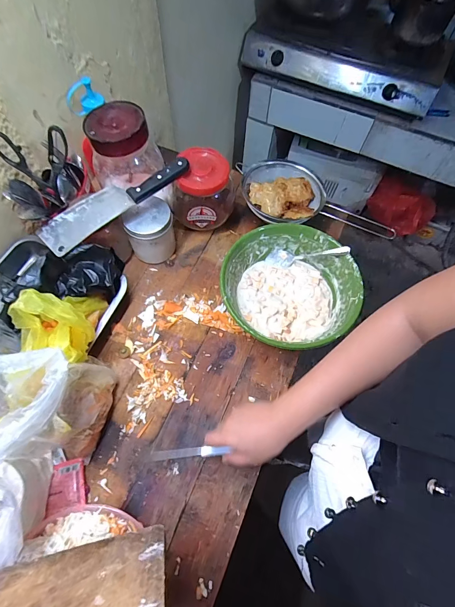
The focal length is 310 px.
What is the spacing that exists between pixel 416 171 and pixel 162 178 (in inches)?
45.74

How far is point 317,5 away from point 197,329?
3.812ft

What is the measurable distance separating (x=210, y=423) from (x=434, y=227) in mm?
1549

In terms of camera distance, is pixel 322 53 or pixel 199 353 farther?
pixel 322 53

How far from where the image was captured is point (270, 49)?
3.682ft

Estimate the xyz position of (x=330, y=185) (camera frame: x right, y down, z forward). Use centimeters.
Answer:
(53.2, -61.2, 162.5)

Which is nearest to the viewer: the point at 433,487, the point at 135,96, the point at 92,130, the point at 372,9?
the point at 433,487

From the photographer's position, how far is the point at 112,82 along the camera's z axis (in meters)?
0.679

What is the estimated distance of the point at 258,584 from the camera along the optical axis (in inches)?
40.09

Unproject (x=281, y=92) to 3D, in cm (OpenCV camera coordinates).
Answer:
(20.5, -80.0, 118.8)

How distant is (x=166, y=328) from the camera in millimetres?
585

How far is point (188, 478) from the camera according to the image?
48.3 centimetres

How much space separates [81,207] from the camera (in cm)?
53.6

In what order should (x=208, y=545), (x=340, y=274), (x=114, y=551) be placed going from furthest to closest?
(x=340, y=274)
(x=208, y=545)
(x=114, y=551)

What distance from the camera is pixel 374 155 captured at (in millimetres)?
1238

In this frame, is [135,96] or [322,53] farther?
[322,53]

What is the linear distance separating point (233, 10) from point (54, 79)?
2.824 feet

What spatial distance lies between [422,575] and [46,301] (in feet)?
1.486

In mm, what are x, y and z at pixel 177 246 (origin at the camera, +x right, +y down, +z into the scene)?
(-106, -119, 657)

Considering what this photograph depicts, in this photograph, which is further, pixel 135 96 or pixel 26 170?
pixel 135 96

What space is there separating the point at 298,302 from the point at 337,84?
99.7 cm

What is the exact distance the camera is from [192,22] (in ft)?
3.713

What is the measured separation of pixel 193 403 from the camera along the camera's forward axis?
1.741 ft
